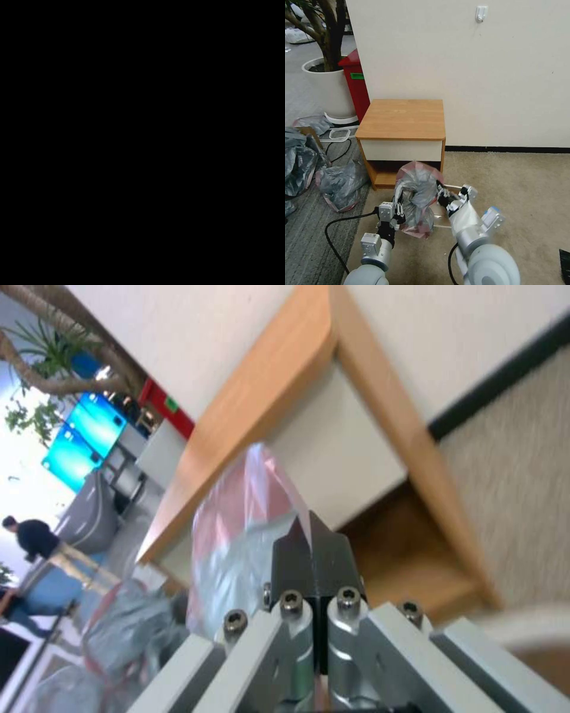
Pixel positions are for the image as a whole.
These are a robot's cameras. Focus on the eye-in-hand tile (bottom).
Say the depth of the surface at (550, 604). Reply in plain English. Looking through the camera, the surface at (550, 604) is about 425 mm away.
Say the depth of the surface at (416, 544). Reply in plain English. Looking through the camera, the surface at (416, 544) is about 554 mm away.
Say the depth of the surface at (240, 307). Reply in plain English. Looking through the camera, the surface at (240, 307) is about 603 mm away.
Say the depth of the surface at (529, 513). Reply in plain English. Looking through the camera, the surface at (529, 513) is about 503 mm away.
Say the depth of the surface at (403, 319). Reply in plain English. Looking through the camera, the surface at (403, 319) is about 610 mm away.
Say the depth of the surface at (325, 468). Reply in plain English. Looking through the camera, the surface at (325, 468) is about 366 mm away.
